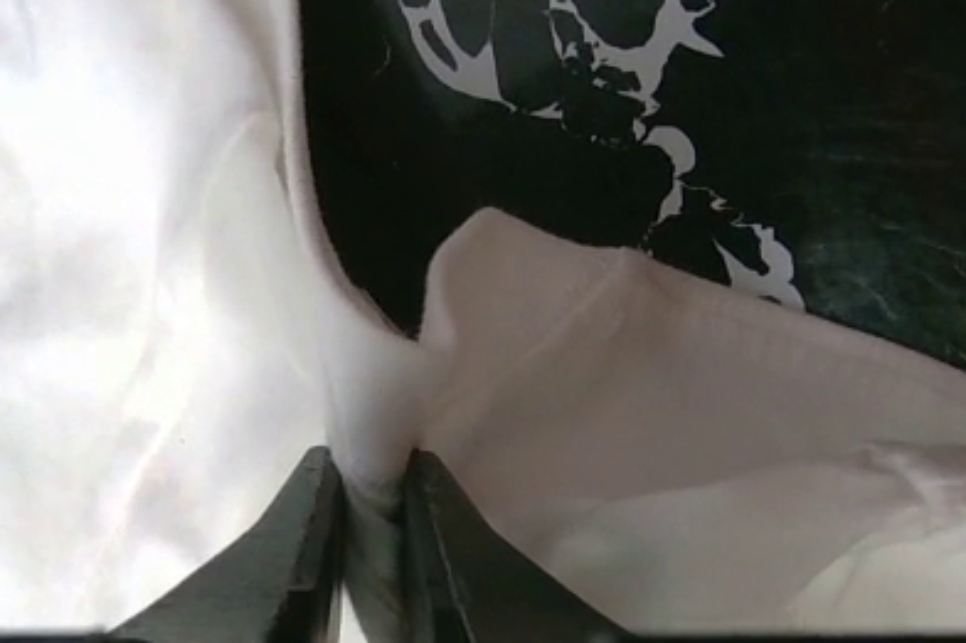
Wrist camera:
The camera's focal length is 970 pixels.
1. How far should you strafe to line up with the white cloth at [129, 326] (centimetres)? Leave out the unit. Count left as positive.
5.0
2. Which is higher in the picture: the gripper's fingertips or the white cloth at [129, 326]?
the white cloth at [129, 326]
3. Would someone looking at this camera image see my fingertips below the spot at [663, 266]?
yes
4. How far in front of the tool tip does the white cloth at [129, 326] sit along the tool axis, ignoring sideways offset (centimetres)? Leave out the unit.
5.0
